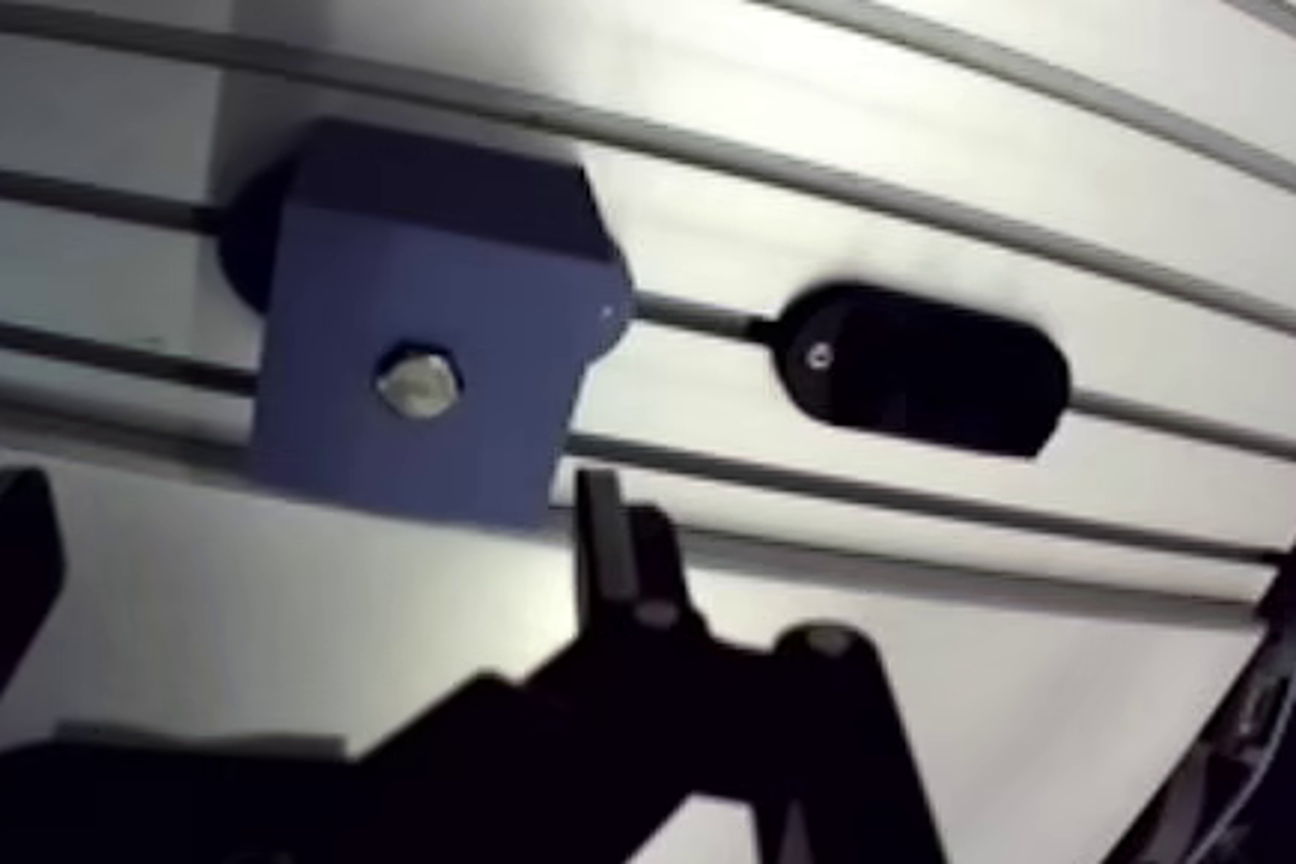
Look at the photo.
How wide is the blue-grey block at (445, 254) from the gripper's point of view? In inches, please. Around 3 inches
